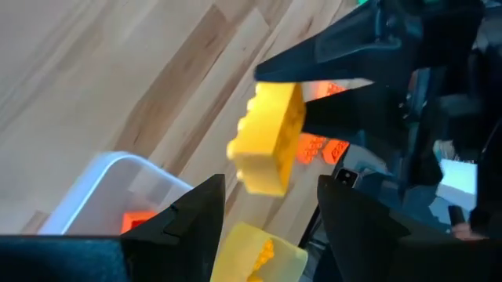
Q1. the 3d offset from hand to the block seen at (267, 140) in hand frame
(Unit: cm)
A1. left: 0.3, up: 1.5 and forward: 1.9

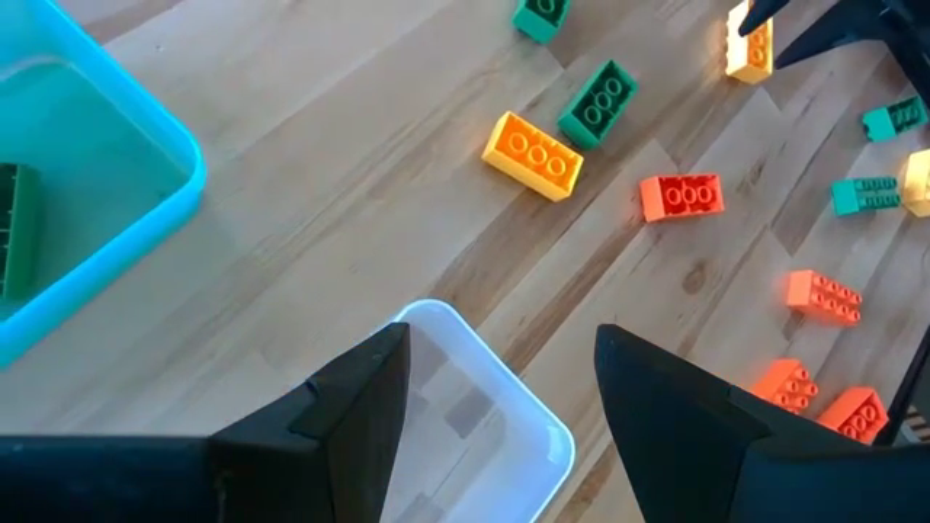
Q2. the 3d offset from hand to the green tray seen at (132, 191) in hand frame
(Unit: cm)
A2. left: 19.6, up: 0.6 and forward: 15.9

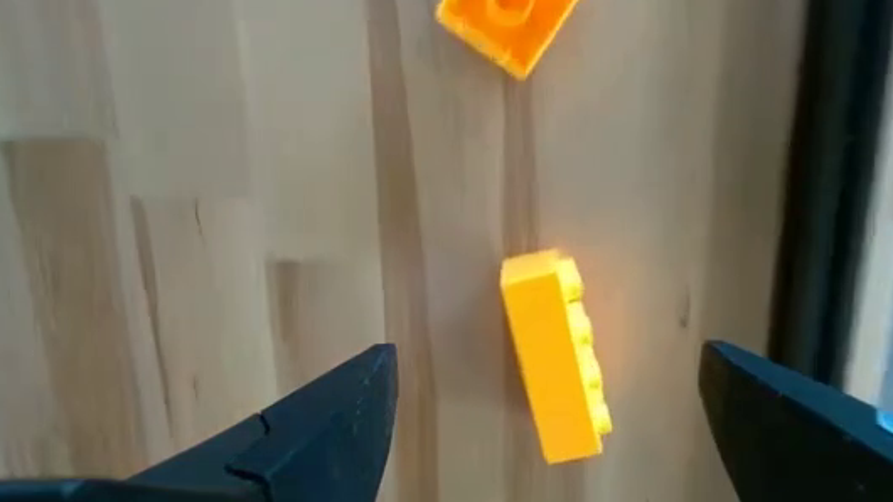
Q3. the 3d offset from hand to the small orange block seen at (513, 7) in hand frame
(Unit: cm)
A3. left: 0.7, up: 7.2 and forward: 7.5

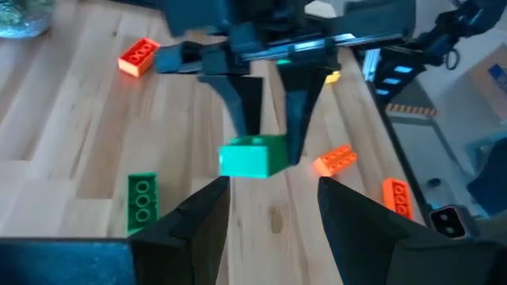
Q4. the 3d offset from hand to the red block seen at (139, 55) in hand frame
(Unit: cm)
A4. left: 19.2, up: 5.2 and forward: 32.5

